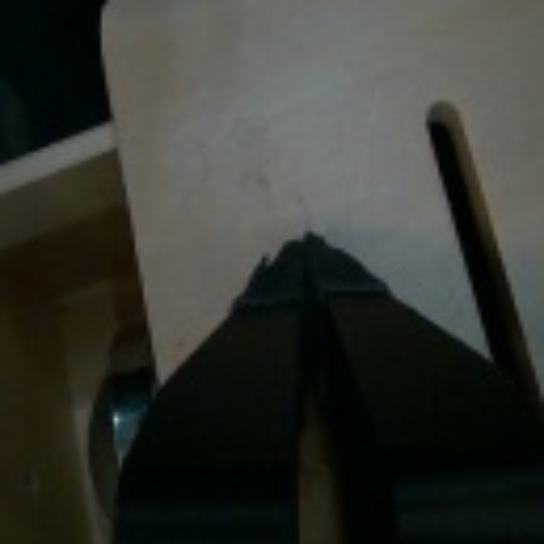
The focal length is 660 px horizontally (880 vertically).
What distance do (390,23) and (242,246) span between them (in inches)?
1.98

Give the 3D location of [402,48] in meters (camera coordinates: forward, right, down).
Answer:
(0.145, 0.029, -0.037)

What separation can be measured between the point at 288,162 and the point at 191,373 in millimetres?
58

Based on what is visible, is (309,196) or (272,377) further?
(309,196)

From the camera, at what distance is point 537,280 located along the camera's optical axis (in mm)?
139

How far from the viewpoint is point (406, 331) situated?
10.3cm

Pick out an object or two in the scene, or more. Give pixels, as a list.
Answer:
- cutter (120, 428)

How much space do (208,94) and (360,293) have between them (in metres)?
0.052

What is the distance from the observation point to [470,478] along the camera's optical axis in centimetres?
7.5

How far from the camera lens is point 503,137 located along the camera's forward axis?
14.3 centimetres

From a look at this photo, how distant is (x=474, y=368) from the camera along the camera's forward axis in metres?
0.093

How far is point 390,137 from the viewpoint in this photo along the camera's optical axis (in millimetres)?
143

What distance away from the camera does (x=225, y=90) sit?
145mm

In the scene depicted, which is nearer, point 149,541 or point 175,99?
point 149,541

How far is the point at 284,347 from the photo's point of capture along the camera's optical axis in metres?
0.100

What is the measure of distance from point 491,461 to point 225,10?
0.327ft

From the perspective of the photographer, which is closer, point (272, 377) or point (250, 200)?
point (272, 377)

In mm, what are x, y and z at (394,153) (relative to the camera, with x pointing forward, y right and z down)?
(142, 26, -19)
